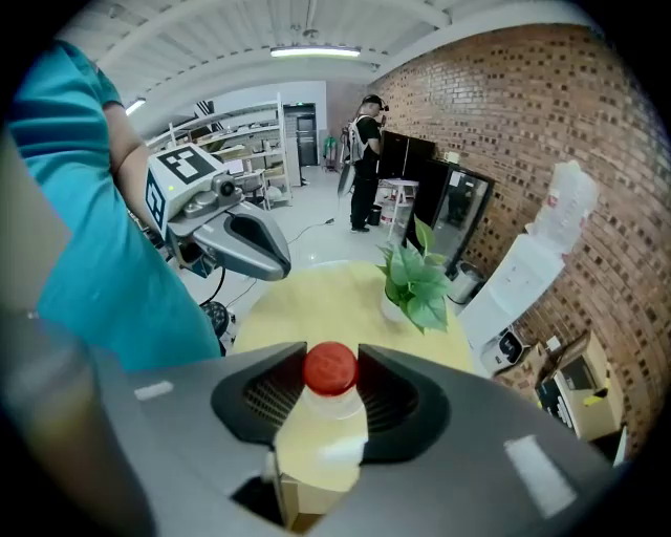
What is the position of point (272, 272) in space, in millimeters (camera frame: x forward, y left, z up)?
(140, 58, -9)

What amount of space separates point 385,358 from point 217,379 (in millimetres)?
82

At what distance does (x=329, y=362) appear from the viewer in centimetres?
8.8

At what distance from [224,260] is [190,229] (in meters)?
0.048

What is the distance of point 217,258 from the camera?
0.455 ft

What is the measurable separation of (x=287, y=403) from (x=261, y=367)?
4.2cm

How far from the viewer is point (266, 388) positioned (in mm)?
61

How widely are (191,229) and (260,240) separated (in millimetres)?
75

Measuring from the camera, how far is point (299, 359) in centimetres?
9.4

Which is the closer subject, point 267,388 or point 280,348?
point 267,388

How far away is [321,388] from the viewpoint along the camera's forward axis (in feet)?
0.258

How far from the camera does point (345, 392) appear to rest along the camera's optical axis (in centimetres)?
7.8

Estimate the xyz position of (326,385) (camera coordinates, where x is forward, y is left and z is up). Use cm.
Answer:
(7.9, 0.5, -7.2)

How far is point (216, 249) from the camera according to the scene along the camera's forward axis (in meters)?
0.131

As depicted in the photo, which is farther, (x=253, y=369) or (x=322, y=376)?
(x=322, y=376)

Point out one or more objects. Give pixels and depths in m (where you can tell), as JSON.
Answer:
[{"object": "bottle", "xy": [330, 376], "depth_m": 0.083}, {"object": "table", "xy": [316, 303]}]

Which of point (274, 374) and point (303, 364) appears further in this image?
point (303, 364)

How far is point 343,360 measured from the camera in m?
0.089
